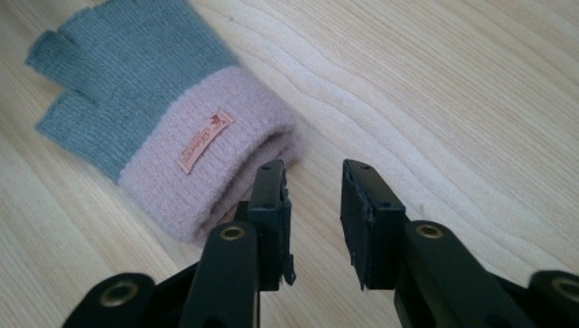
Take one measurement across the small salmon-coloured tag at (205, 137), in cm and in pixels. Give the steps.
Real size ≈ 3.2 cm
Edge pixels: (180, 167), (225, 114)
Size in pixels = √((225 - 180)² + (167 - 114)²) = 70 px
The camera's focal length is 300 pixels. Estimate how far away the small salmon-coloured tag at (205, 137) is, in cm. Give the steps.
Distance from the camera = focal length × real size / size in pixels = 300 × 3.2 / 70 = 13.7 cm
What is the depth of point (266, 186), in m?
0.086
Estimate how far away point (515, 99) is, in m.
0.174
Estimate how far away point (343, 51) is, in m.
0.186
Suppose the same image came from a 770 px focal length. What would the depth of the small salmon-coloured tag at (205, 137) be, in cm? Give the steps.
Distance from the camera = focal length × real size / size in pixels = 770 × 3.2 / 70 = 35.2 cm
